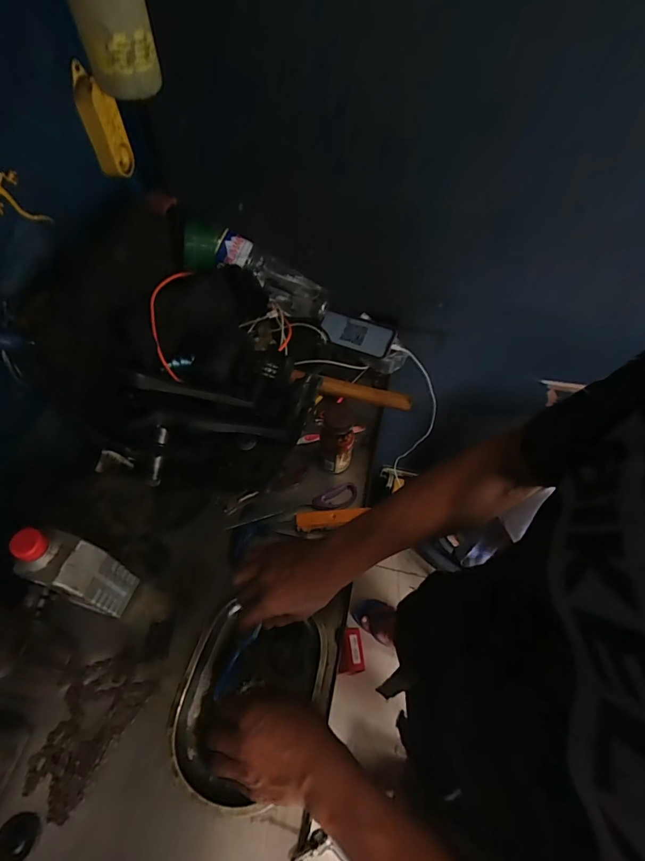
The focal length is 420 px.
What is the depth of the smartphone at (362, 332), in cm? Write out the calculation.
Edges: (321, 321), (390, 346)
True size across the line of sight ~ 13.9 cm
Size in pixels = sqrt((390 - 321)**2 + (346 - 321)**2) = 73 px
Depth = focal length * true size / size in pixels = 420 * 13.9 / 73 = 80.0 cm
